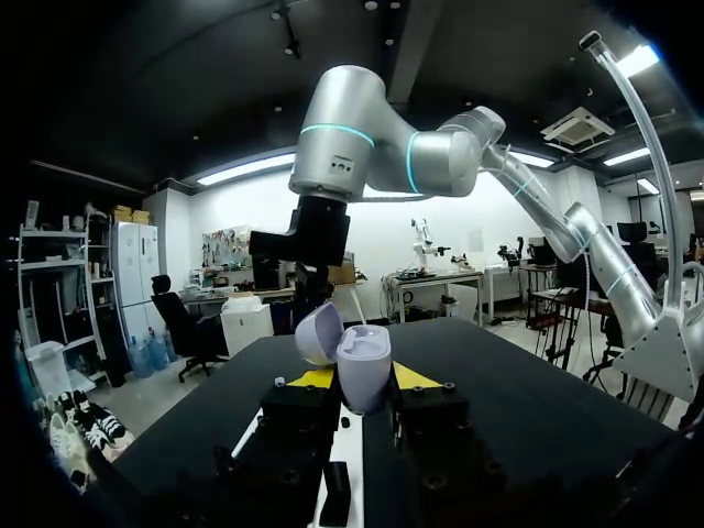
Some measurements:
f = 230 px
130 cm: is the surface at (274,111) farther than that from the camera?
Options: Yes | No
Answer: Yes
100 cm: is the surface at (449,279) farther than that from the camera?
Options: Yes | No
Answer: Yes
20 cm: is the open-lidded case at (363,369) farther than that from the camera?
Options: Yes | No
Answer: No
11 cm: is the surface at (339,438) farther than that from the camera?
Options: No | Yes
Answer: Yes
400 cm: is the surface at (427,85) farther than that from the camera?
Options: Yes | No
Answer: No
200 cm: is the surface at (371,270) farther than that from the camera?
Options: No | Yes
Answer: Yes
